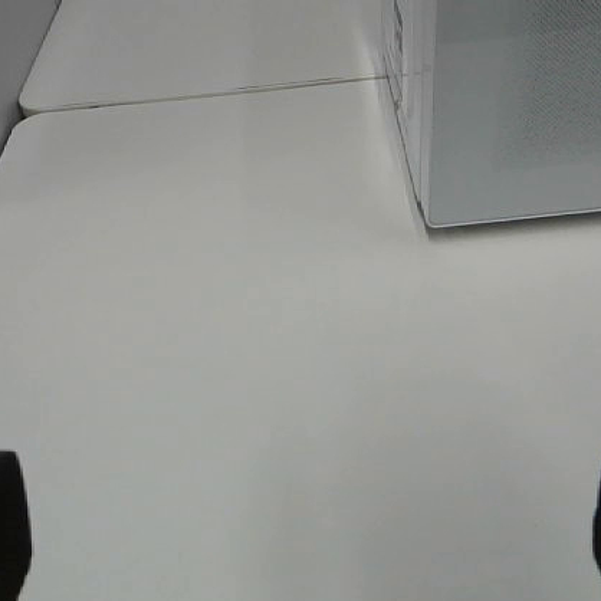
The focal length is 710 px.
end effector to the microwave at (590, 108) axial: 36cm
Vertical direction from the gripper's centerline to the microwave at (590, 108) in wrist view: up
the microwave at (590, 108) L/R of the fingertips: right
